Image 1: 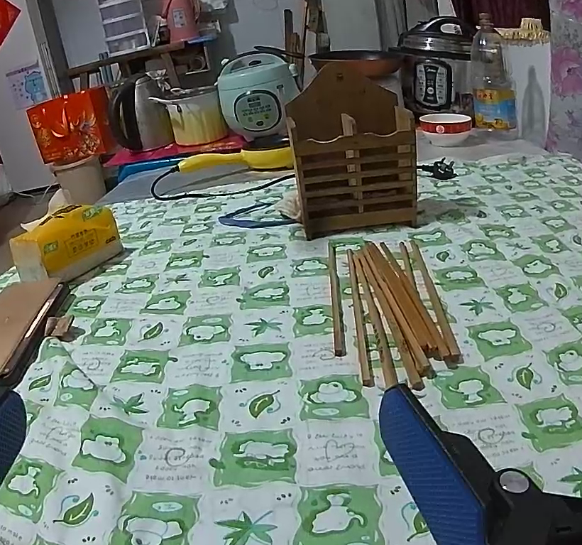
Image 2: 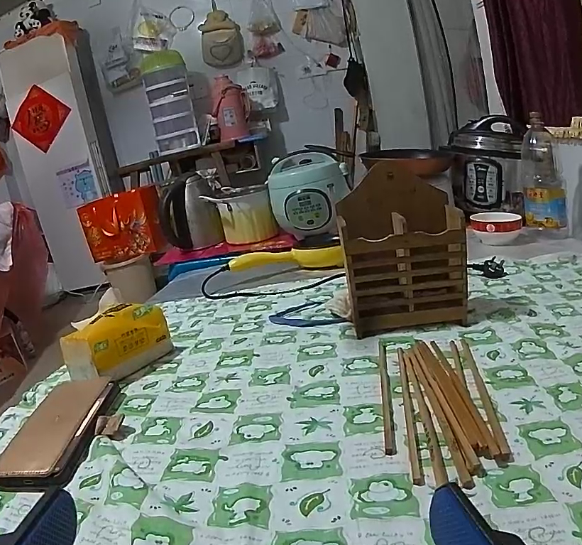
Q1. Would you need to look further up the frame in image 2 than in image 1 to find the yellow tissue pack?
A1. No.

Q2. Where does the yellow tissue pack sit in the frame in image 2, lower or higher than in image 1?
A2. Lower.

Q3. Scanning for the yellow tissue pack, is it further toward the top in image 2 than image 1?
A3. No.

